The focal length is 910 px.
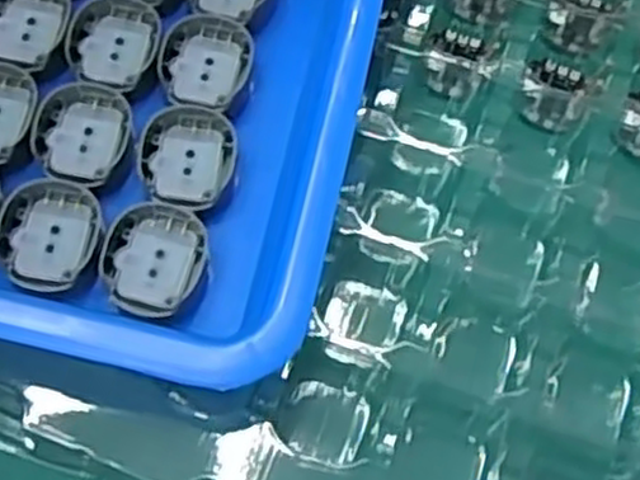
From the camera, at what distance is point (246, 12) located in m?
0.26

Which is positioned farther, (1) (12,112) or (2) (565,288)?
(2) (565,288)

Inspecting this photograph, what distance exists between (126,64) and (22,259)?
0.06 meters

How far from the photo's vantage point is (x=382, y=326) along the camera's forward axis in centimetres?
26.4

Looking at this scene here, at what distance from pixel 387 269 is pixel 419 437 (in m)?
0.05

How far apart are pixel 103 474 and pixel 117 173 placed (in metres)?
0.08

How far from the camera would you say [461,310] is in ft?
0.86

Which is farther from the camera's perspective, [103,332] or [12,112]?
[12,112]

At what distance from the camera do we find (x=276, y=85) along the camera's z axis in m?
0.26

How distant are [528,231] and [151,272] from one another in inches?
4.49

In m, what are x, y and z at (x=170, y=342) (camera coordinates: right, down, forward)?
(-0.034, 0.023, 0.205)

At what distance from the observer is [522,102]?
11.30 inches

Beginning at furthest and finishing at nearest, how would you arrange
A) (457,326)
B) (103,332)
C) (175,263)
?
1. (457,326)
2. (175,263)
3. (103,332)

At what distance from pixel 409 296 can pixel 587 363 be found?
2.03 inches

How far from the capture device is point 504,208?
0.896 feet

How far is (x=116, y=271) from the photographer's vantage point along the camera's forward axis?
223mm

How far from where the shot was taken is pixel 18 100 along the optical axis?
0.789ft

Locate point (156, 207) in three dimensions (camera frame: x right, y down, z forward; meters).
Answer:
(-0.042, -0.008, 0.231)

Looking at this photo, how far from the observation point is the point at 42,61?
9.67 inches

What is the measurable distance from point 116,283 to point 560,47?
16.5cm

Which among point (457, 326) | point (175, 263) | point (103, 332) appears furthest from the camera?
point (457, 326)

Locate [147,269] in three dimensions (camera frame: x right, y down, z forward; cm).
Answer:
(-4.3, 0.7, 22.4)

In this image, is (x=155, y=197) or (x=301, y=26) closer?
(x=155, y=197)
